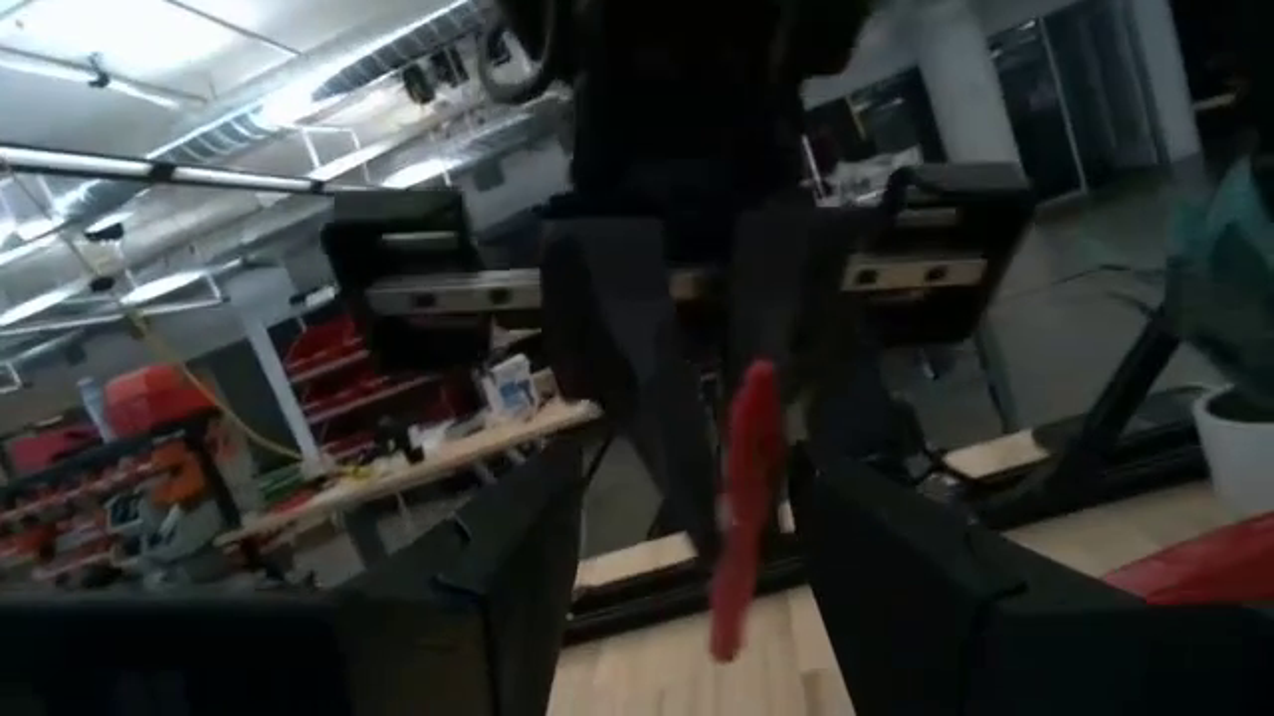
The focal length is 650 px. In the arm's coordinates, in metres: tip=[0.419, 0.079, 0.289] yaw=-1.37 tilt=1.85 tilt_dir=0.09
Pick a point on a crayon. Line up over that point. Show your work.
Crayon: pixel (743, 468)
Where the gripper would land: (722, 534)
Offset right in the image: about 0.007 m
Offset up in the image: about 0.001 m
Image right, in the arm's axes = (cos(yaw), sin(yaw)) = (cos(-1.37), sin(-1.37)) = (0.199, -0.980)
Image up, in the arm's axes = (-sin(yaw), cos(yaw)) = (0.980, 0.199)
Move = offset right * image right + offset up * image up = 0.007 * (0.199, -0.980) + 0.001 * (0.980, 0.199) = (0.002, -0.007) m
Target = tip + move = (0.419, 0.079) + (0.002, -0.007) = (0.421, 0.072) m
Distance to move = sqrt(0.002^2 + (-0.007)^2) = 0.007 m
Lined up before the move (within 0.02 m)? 0.007 < 0.02, so yes
